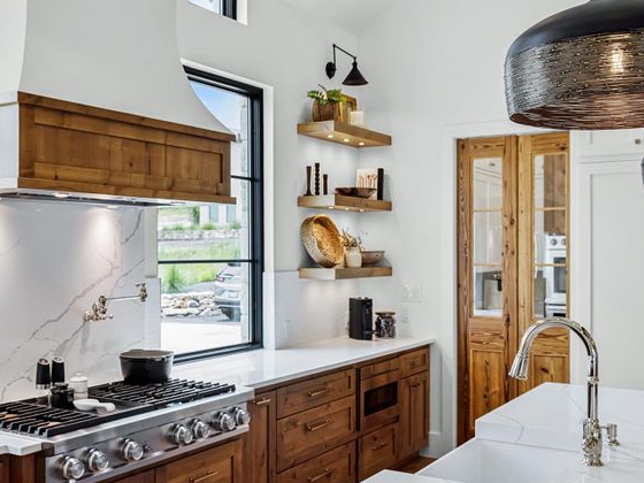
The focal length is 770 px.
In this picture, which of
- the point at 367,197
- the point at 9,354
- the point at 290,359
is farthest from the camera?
the point at 367,197

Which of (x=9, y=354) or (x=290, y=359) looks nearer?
(x=9, y=354)

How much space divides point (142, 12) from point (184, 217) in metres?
1.22

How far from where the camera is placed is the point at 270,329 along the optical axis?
15.1 ft

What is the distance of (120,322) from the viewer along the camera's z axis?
11.6 feet

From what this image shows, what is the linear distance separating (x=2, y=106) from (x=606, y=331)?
3395 millimetres

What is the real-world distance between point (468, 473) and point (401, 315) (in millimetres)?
2915

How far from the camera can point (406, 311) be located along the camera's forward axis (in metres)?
5.37

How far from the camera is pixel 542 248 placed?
16.5 ft

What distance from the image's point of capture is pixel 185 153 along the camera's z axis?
3226 mm

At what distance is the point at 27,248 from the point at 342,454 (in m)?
2.10

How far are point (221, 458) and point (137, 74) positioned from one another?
1607mm

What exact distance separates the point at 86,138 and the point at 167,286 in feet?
4.38

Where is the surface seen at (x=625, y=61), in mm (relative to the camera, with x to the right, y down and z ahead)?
(461, -274, 1204)

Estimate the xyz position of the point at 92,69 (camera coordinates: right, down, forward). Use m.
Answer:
(-0.85, -0.64, 2.84)

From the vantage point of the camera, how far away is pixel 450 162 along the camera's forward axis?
5213 millimetres

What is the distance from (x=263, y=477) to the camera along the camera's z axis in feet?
11.9

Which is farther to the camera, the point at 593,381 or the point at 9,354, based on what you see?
the point at 9,354

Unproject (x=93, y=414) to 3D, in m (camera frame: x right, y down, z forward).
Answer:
(-0.82, 0.62, 2.71)

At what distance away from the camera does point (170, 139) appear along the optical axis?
3.14 metres

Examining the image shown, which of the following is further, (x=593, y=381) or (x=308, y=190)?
(x=308, y=190)

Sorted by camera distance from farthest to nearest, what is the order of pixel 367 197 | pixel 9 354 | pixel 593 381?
pixel 367 197 > pixel 9 354 > pixel 593 381

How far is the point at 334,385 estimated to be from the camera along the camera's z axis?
4.12 m
